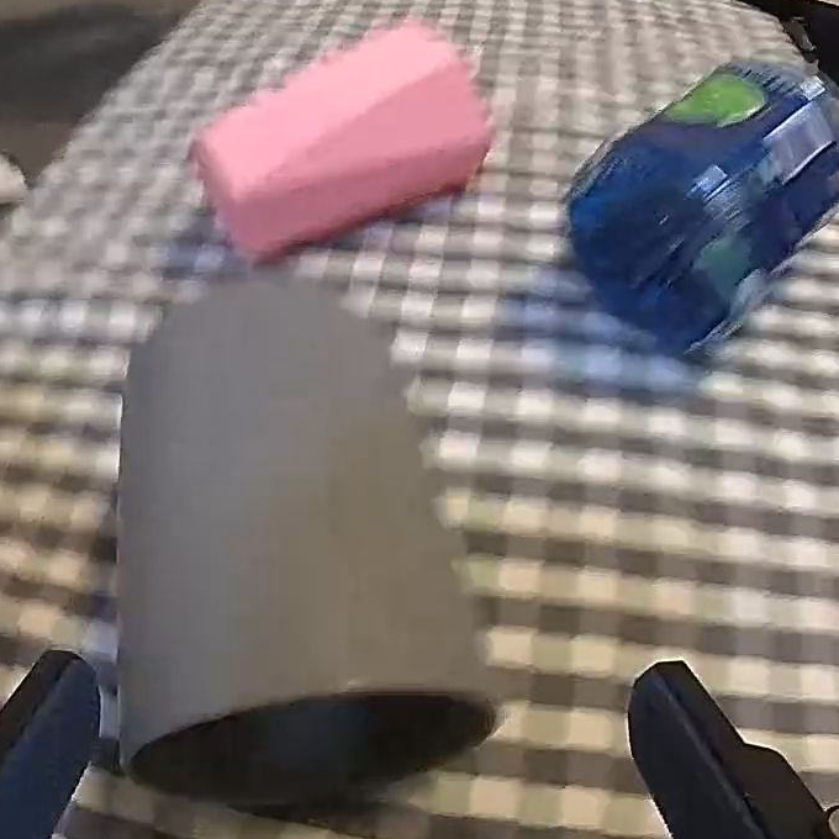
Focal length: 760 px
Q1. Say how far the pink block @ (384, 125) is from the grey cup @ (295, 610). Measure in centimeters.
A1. 18.8 centimeters

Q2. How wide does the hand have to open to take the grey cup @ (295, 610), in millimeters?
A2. 61 millimeters

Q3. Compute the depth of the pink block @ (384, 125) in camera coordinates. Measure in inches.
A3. 9.6 inches

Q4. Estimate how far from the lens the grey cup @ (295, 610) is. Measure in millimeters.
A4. 117 millimeters

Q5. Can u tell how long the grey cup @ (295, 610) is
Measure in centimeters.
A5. 11.7 centimeters

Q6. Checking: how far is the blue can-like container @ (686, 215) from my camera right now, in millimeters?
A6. 188 millimeters

